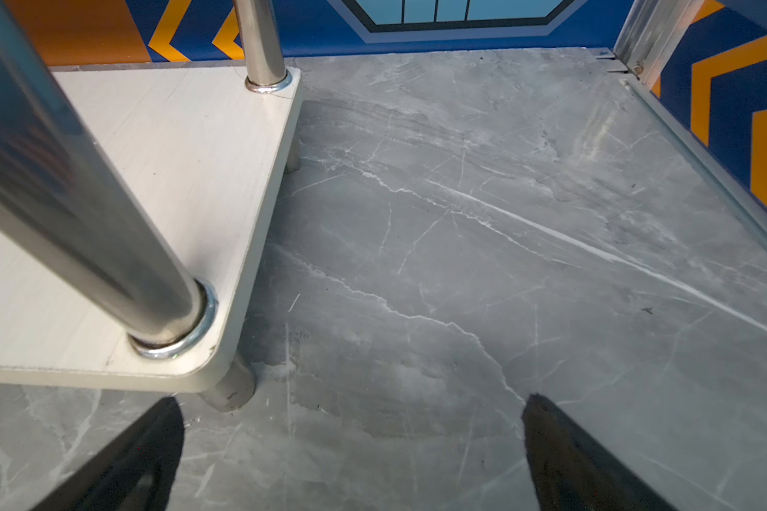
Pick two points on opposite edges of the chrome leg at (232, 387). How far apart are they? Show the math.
Physical size ≈ 2.4 cm
Endpoints: (214, 408), (250, 368)
Size in pixels = √((250 − 214)² + (408 − 368)²) = 54 px
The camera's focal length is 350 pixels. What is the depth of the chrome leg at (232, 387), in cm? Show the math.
Distance from the camera = focal length × physical size ÷ size in pixels = 350 × 2.4 ÷ 54 = 15.6 cm
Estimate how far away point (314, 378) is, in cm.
17.2
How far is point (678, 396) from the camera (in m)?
0.159
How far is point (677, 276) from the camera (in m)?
0.197
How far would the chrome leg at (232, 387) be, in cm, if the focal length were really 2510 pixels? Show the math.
Distance from the camera = focal length × physical size ÷ size in pixels = 2510 × 2.4 ÷ 54 = 111.6 cm
